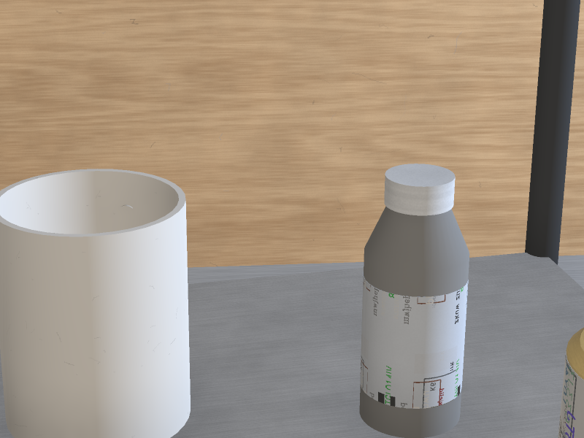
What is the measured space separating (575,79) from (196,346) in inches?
21.70

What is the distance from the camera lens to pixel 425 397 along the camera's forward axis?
23.15 inches

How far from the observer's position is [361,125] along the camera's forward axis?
1.111 metres

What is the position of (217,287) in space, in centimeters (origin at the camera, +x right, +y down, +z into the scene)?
(-4.1, 3.8, 74.7)

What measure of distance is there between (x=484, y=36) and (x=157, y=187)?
55.1 cm

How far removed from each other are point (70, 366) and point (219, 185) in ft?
1.854

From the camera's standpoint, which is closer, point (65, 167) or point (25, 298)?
point (25, 298)

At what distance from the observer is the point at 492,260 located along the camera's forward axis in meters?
0.785

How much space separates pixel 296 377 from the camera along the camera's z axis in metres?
0.648

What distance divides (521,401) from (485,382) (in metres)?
0.024

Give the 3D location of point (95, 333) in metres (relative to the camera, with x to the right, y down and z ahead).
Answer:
(-0.081, 0.048, 0.556)

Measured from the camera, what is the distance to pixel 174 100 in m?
1.088

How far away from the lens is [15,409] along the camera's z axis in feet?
1.919

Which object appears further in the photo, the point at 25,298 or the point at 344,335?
the point at 344,335

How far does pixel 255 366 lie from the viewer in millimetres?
659

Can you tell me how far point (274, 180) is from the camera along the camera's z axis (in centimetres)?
112.1

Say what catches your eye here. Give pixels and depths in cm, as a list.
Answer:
- mug (94, 306): 55.1 cm

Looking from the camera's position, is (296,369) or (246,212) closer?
(296,369)
